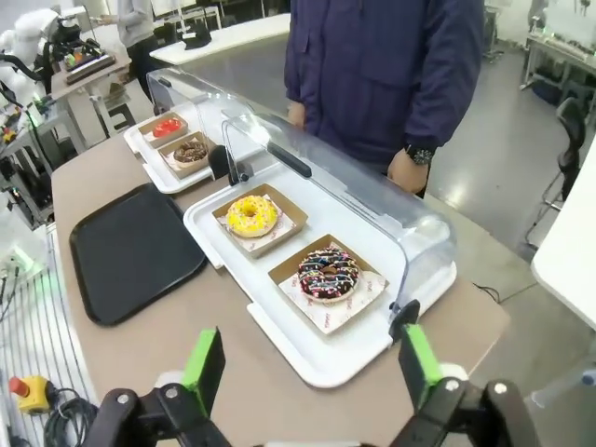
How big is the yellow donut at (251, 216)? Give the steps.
Real span ≈ 9.4 cm
Edges: (226, 216), (277, 216)
Apparent span = 277 - 226 = 51 px
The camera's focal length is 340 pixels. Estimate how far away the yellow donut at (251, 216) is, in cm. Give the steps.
Distance = focal length × real span / apparent span = 340 × 9.4 / 51 = 62.7 cm
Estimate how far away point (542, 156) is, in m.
1.993
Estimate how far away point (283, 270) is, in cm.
53.4
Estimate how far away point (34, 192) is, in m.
1.924
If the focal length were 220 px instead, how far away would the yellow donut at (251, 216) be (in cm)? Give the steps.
Distance = focal length × real span / apparent span = 220 × 9.4 / 51 = 40.5 cm
